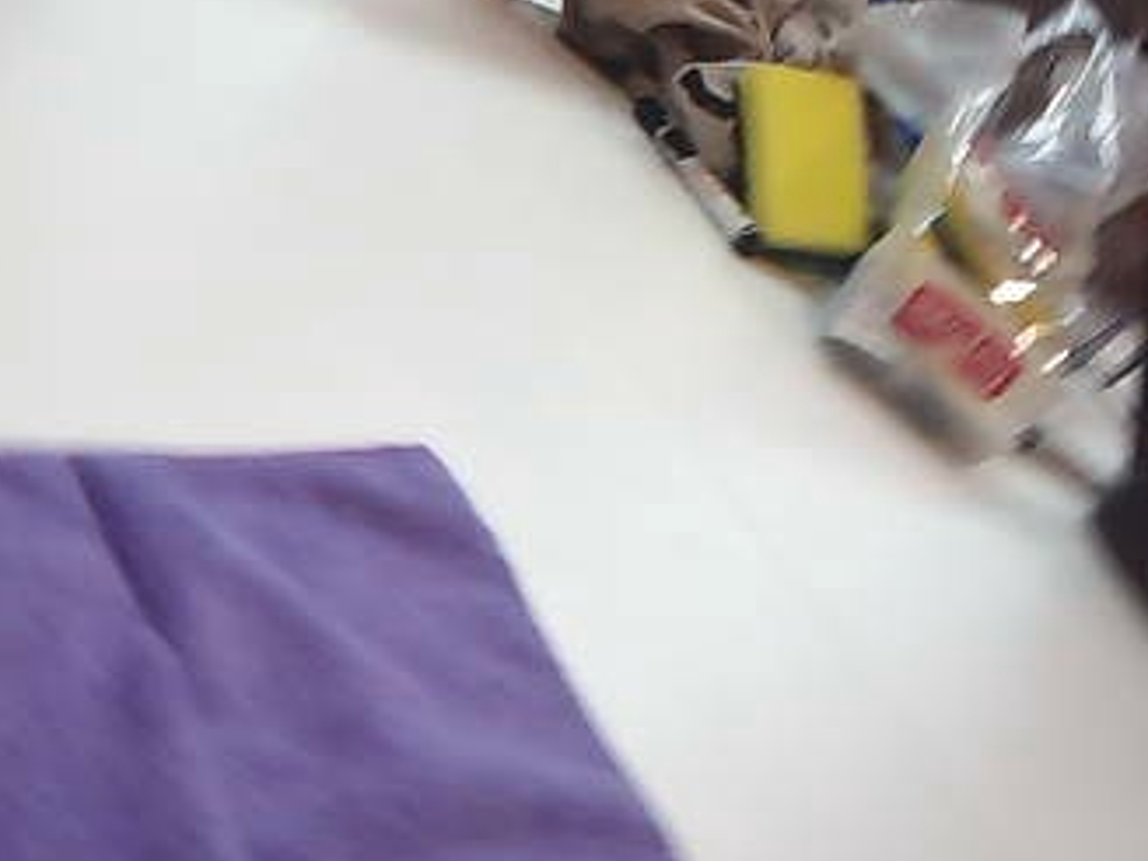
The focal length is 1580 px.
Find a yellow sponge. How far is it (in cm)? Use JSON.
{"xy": [803, 120], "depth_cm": 91.4}
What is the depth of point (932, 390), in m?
0.83
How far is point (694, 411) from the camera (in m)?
0.68
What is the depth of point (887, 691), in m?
0.59
